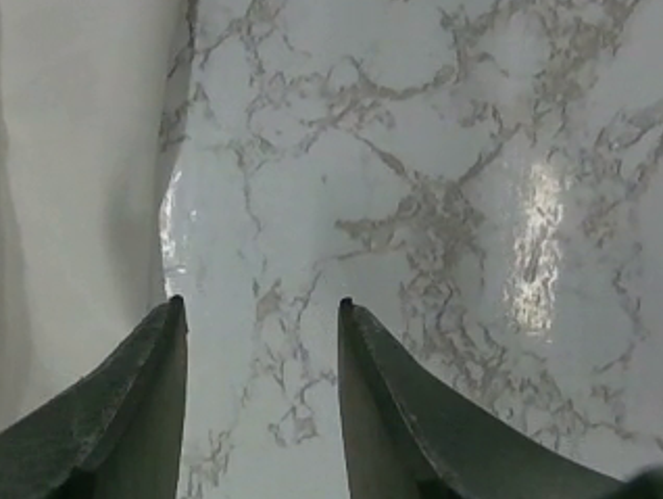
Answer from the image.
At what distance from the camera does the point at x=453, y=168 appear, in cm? 19.1
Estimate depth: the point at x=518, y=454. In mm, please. 84
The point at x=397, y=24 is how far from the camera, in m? 0.187
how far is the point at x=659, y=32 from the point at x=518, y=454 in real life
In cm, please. 13.0
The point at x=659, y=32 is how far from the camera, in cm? 18.1
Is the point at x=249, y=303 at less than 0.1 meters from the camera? no
